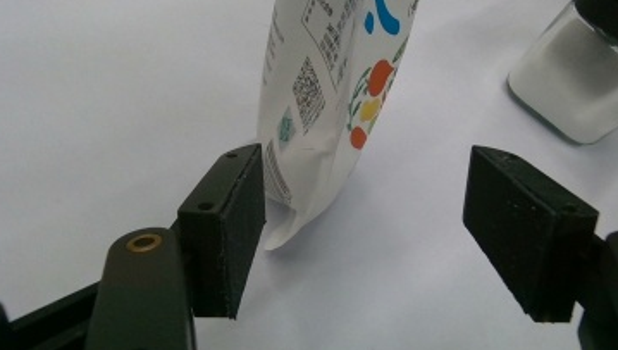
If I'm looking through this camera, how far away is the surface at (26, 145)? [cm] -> 17.2
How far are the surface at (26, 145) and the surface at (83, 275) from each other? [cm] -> 6.9
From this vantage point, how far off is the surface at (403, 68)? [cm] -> 24.2
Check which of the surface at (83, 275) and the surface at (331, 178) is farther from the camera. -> surface at (83, 275)
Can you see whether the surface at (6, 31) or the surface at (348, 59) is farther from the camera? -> surface at (6, 31)
